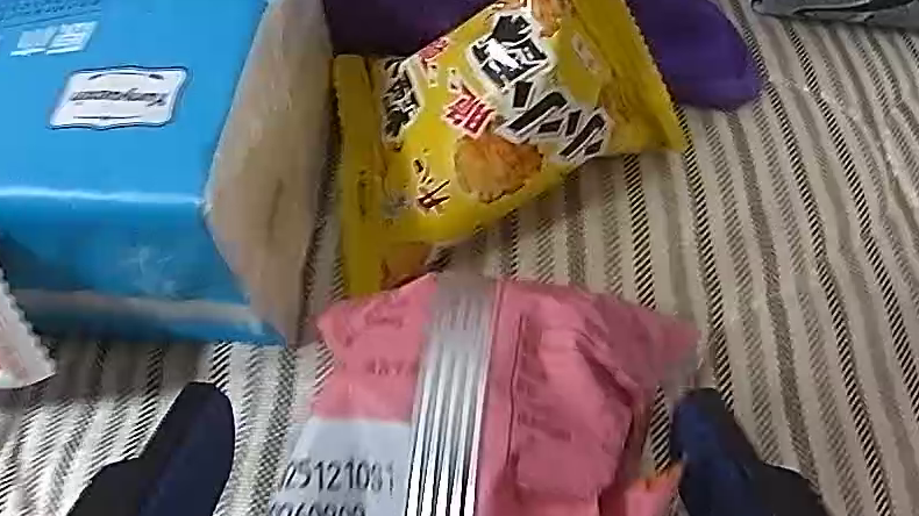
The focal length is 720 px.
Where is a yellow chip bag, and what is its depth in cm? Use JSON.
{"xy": [451, 135], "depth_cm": 14.9}
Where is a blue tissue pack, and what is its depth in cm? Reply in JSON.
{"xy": [122, 114], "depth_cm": 12.2}
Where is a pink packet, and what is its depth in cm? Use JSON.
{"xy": [465, 502], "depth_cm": 8.5}
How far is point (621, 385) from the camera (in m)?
0.11
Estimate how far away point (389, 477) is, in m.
0.09
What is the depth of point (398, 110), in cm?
16.3
